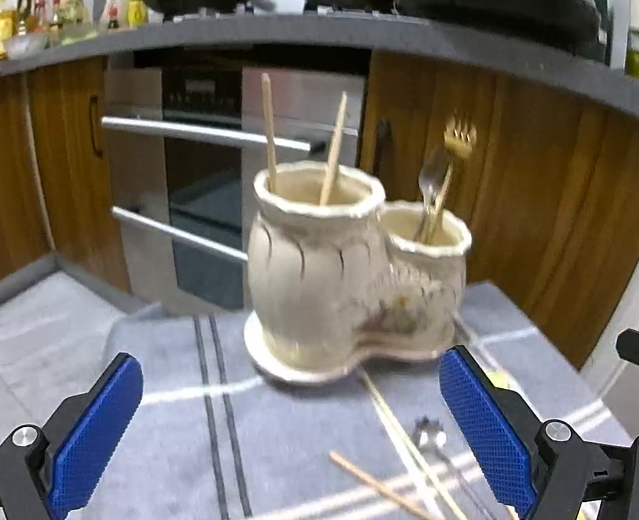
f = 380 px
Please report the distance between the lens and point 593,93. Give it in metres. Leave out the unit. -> 0.319
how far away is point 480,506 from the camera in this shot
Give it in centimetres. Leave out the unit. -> 20.1
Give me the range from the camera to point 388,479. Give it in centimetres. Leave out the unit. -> 22.2
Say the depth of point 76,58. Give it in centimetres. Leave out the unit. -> 64.3
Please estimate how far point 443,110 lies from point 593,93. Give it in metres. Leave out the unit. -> 0.198
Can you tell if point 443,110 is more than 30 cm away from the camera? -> Yes.
